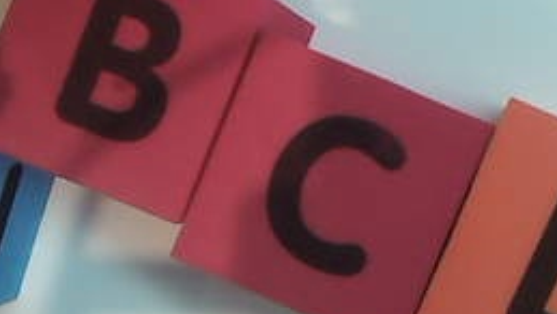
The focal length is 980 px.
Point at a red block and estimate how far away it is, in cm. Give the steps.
Pixel: (125, 44)
Endpoints: (4, 20), (227, 111)
Size in pixels = √((227 − 4)² + (111 − 20)²) = 241 px
Actual size ≈ 5.0 cm
Distance = focal length × actual size / size in pixels = 980 × 5.0 / 241 = 20.3 cm
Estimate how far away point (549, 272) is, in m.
0.190
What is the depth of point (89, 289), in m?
0.252
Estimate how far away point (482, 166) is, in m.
0.192
